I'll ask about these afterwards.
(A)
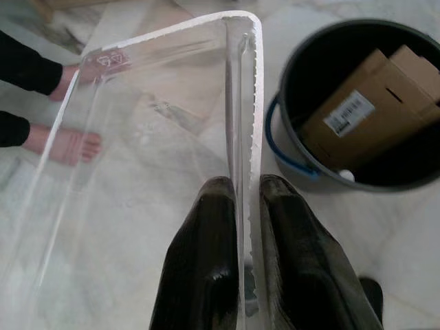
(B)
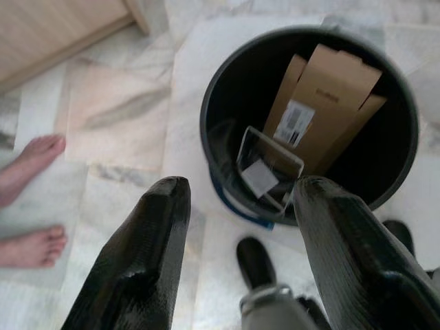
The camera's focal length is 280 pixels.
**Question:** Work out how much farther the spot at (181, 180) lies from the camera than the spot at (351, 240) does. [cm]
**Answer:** 3.4cm

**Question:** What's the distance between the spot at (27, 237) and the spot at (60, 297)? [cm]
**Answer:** 16.3cm

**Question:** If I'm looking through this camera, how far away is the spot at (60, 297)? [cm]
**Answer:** 66.7cm

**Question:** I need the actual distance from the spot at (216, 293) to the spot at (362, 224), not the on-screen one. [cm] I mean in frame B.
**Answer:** 62.4cm

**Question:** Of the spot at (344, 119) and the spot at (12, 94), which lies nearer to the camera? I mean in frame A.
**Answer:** the spot at (344, 119)

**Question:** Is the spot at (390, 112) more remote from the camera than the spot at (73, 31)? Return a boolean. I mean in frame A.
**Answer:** false

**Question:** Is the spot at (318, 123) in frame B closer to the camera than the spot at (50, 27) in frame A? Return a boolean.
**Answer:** true

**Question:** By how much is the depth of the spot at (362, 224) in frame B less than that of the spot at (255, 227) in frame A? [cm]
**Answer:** 2.4cm

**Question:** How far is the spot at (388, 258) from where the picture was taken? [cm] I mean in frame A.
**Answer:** 63.3cm

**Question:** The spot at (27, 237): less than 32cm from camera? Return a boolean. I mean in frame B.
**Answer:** false

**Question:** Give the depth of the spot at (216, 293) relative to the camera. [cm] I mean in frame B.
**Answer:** 62.2cm

